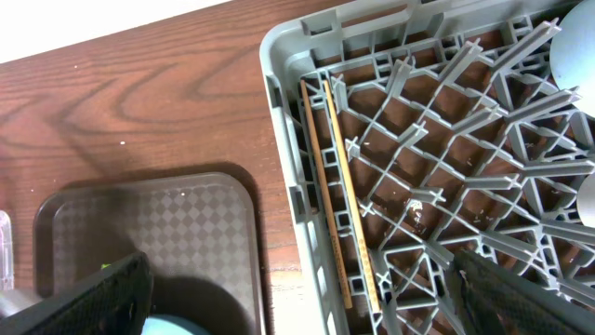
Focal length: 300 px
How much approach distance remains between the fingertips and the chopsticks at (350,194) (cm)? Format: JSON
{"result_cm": 19.4}
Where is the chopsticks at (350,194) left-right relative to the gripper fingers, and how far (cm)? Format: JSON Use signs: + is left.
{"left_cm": -5.5}
